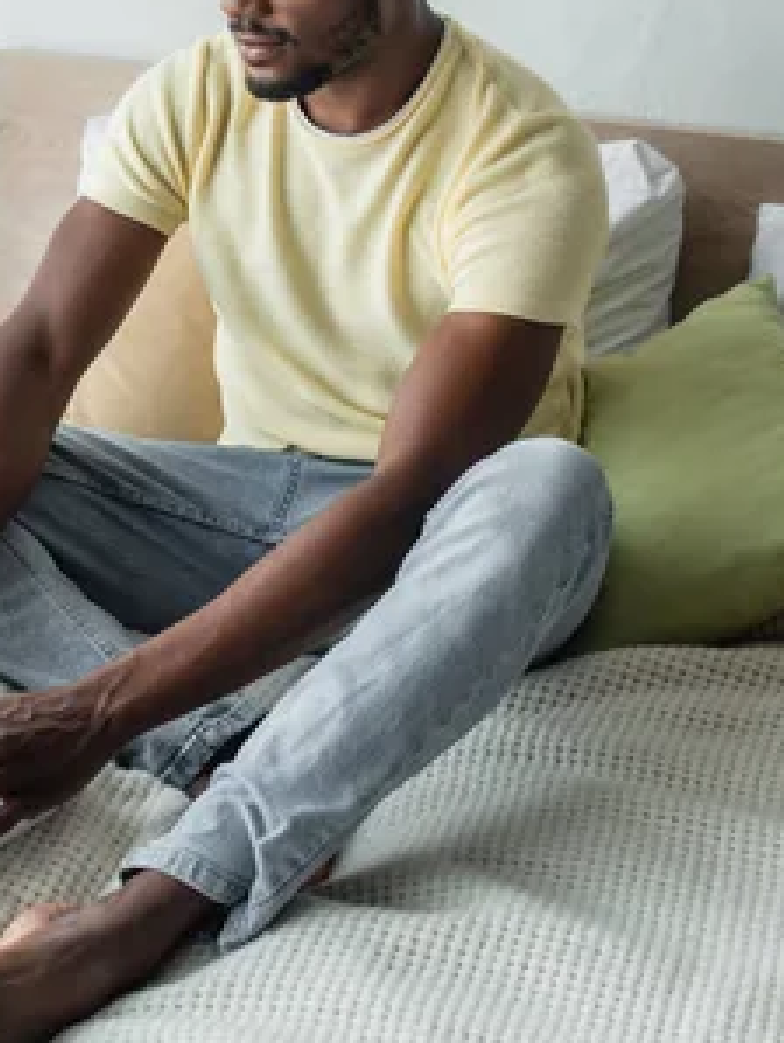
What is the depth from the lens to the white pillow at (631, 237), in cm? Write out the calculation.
Opposite edges: (637, 138), (620, 352)
True span parallel to the image plane: about 19.3 cm
Apparent span = sqrt((637 - 620)^2 + (352 - 138)^2) = 215 px
Focal length: about 2480 px
Distance from the camera = focal length * true span / apparent span = 2480 * 19.3 / 215 = 222.6 cm
